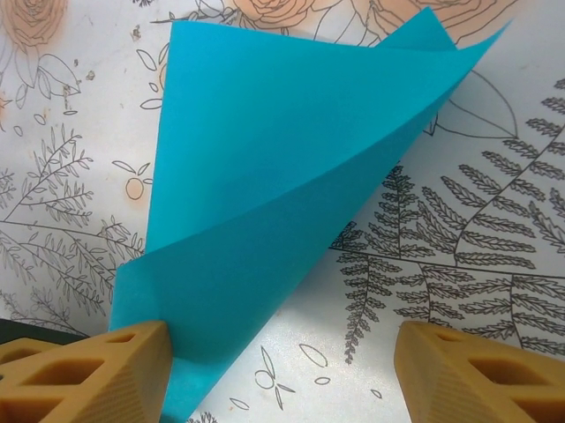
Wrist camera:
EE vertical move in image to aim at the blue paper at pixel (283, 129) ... up
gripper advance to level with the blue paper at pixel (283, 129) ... 0.025m
